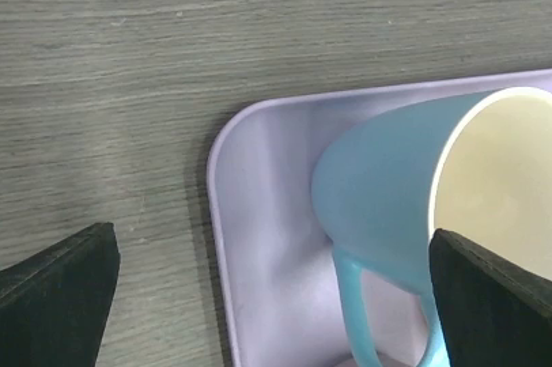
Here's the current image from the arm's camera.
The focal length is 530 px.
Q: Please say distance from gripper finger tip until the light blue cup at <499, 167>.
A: 4.6 inches
